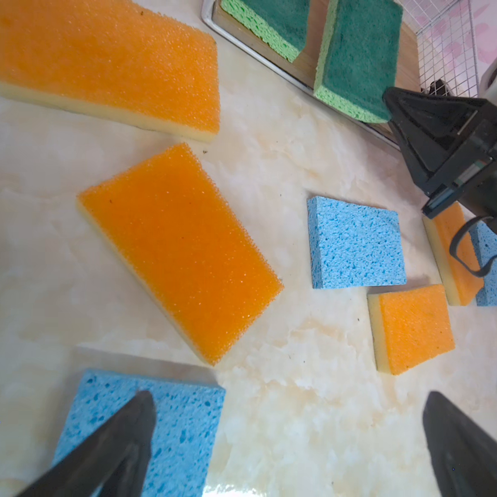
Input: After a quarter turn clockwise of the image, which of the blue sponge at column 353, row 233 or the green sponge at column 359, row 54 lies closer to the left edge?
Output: the blue sponge
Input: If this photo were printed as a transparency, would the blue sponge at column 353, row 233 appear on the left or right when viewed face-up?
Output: right
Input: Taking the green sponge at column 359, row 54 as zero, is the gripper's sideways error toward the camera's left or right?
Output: left
